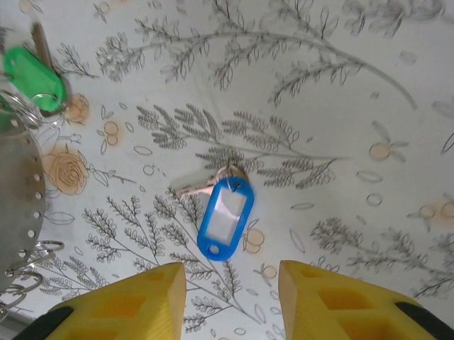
Which should a helper touch first if told to work through the objects from right to left in this photo, the blue-tagged key at (225, 216) or the green-tagged key at (31, 74)?
[A] the green-tagged key
[B] the blue-tagged key
=> B
If you had to point to where the green-tagged key at (31, 74) is, would you point right or left of centre?
[A] left
[B] right
=> A
